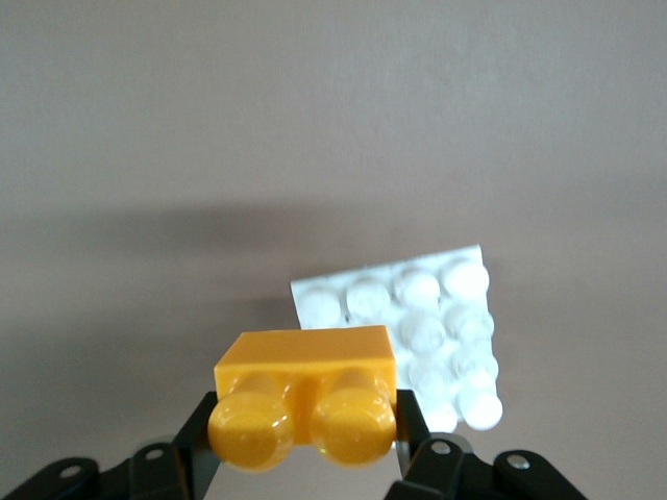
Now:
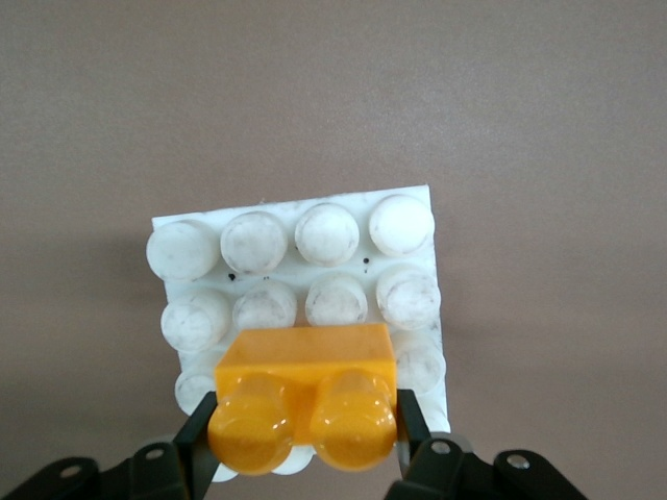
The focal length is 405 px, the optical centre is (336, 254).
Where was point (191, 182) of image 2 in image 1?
[315, 256]
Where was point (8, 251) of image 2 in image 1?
[189, 312]
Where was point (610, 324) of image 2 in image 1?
[605, 326]
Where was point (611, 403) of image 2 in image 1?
[606, 378]
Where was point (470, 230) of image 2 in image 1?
[508, 273]
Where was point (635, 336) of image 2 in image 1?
[622, 333]
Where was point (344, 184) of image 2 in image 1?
[421, 249]
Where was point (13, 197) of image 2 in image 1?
[191, 276]
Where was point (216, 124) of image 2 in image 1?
[332, 216]
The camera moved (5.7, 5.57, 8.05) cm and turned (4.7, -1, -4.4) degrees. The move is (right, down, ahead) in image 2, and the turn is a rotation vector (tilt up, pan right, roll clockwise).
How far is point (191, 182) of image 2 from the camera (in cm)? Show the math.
In image 1: (315, 256)
Lens distortion: small
Without the rotation = (315, 256) rotated by (-4.7, 1, 4.4) degrees = (321, 288)
Parallax in x = 321 - 191 = 130 px
Pixels from centre = 321 - 336 = -15 px
Depth = (focal length * move right - pixels from centre * move ahead) / parallax = (405 * 5.7 - (-15) * 8.05) / 130 = (2308.5 - (-120.75)) / 130 = 2429.25 / 130 = 18.7 cm
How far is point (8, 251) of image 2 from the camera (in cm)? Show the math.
In image 1: (189, 312)
Lens distortion: small
Without the rotation = (189, 312) rotated by (-4.7, 1, 4.4) degrees = (190, 335)
Parallax in x = 190 - 8 = 182 px
Pixels from centre = 190 - 336 = -146 px
Depth = (focal length * move right - pixels from centre * move ahead) / parallax = (405 * 5.7 - (-146) * 8.05) / 182 = (2308.5 - (-1175.3)) / 182 = 3483.8 / 182 = 19.1 cm
